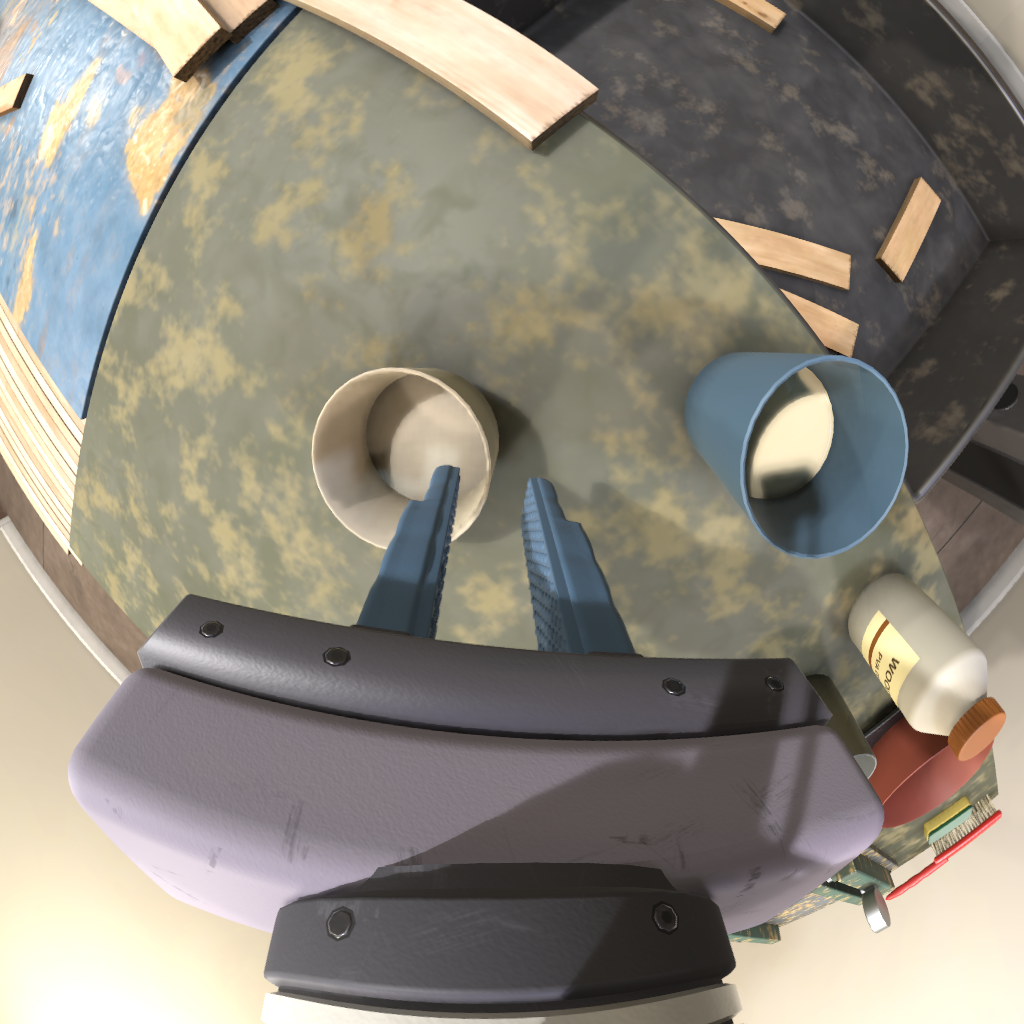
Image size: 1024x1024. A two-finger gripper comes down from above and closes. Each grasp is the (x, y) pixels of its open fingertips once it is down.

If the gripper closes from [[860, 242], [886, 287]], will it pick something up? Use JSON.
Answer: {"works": false, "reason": "slips"}

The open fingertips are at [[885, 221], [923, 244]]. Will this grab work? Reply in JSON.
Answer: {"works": true}

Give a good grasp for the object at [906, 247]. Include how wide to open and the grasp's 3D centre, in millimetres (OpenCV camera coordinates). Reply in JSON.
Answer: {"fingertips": [[889, 204], [920, 259]], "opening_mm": 84, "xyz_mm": [515, -366, 353]}

